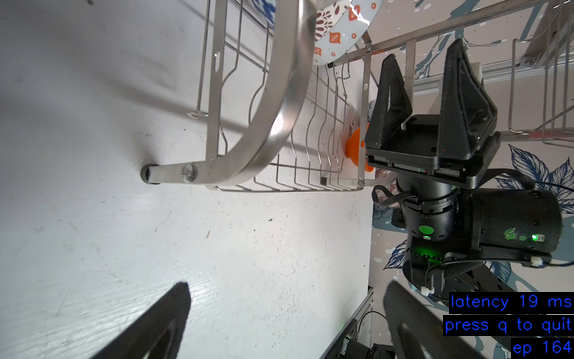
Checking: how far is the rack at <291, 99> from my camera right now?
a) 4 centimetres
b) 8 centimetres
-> b) 8 centimetres
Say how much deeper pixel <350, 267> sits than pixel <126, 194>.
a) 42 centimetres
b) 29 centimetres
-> a) 42 centimetres
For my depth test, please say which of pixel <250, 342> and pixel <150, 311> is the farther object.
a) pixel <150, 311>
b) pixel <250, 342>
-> b) pixel <250, 342>
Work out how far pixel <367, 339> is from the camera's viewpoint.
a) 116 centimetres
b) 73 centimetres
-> b) 73 centimetres
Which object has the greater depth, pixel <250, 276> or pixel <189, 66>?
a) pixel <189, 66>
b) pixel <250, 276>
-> b) pixel <250, 276>
